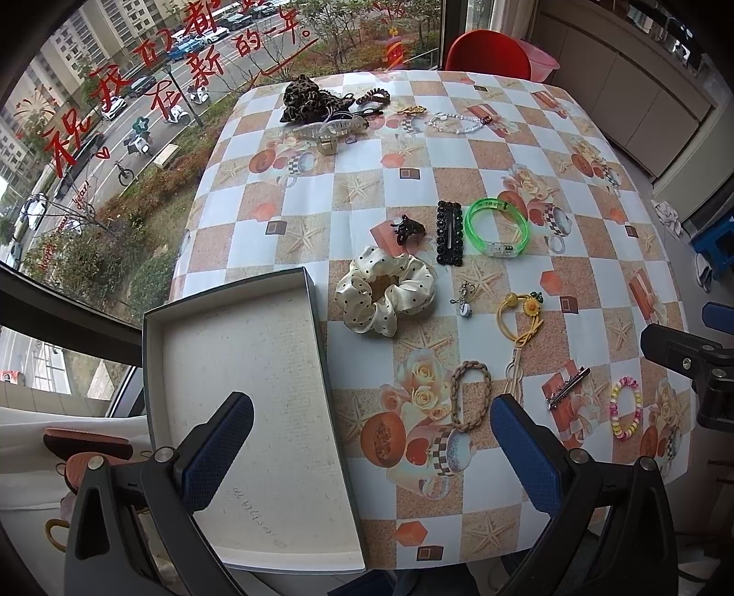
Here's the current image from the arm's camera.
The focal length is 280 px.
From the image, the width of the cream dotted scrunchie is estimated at 2.5 inches.
